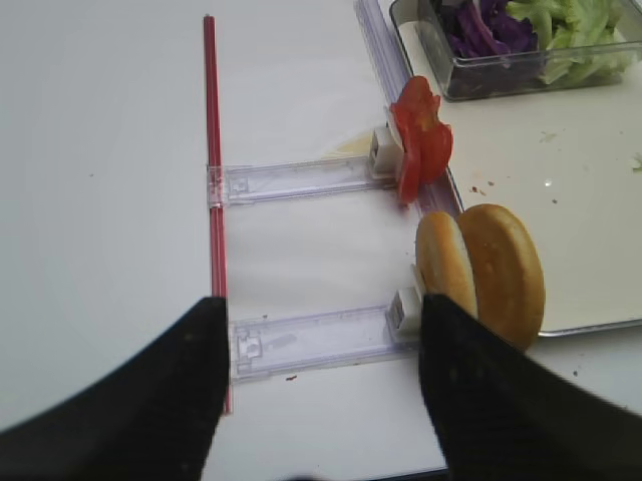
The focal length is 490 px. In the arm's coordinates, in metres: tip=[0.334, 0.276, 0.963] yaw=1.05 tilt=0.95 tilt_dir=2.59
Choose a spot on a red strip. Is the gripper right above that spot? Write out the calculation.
Red strip: pixel (217, 225)
Spot straight below the gripper: (309, 455)
Error right in the image ≈ -0.073 m
Error up in the image ≈ 0.161 m
Image right, in the arm's axes = (cos(yaw), sin(yaw)) = (cos(1.05), sin(1.05)) = (0.498, 0.867)
Image up, in the arm's axes = (-sin(yaw), cos(yaw)) = (-0.867, 0.498)
Move = error right × image right + error up × image up = -0.073 × (0.498, 0.867) + 0.161 × (-0.867, 0.498) = (-0.176, 0.017) m
Goal = tip + move = (0.334, 0.276) + (-0.176, 0.017) = (0.158, 0.293) m
Distance to move = √((-0.176)² + 0.017²) = 0.177 m
Lined up (within 0.02 m)? 0.177 ≥ 0.02, so no
